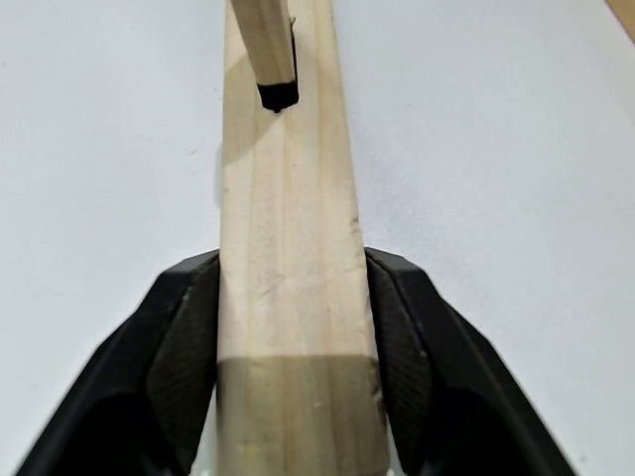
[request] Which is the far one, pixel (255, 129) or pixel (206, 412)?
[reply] pixel (255, 129)
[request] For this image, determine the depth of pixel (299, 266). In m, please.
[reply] 0.082m
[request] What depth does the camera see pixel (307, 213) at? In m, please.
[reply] 0.087m
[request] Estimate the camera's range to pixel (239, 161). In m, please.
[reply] 0.095m
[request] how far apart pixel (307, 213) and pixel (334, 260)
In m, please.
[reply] 0.017m
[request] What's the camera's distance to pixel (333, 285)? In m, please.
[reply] 0.079m
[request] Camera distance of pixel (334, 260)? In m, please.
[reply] 0.081m
